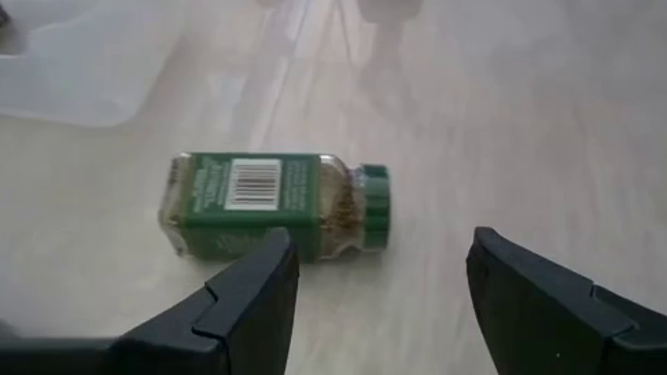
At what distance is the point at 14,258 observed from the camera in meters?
0.232

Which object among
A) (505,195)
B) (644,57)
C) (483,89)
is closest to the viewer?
(505,195)

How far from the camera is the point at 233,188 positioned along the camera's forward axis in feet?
0.686

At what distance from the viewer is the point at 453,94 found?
309 mm

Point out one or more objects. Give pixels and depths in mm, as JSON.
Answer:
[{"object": "green-lidded spice jar", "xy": [275, 203], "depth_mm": 206}]

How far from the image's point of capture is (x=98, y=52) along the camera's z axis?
0.240 metres

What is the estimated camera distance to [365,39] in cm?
33.8

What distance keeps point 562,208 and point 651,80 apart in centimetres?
15.3

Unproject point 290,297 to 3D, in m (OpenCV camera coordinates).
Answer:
(-0.009, 0.023, 0.093)

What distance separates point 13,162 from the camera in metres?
0.265

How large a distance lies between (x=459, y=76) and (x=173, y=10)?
0.687 feet

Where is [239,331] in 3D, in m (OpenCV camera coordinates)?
(-0.013, 0.020, 0.063)

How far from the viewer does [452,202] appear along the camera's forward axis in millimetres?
260

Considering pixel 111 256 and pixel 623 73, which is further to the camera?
pixel 623 73

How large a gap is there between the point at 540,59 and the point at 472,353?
23.2 centimetres

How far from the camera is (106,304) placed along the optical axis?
0.221m

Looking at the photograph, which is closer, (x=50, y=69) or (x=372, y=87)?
(x=50, y=69)

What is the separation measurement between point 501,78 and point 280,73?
0.525 feet
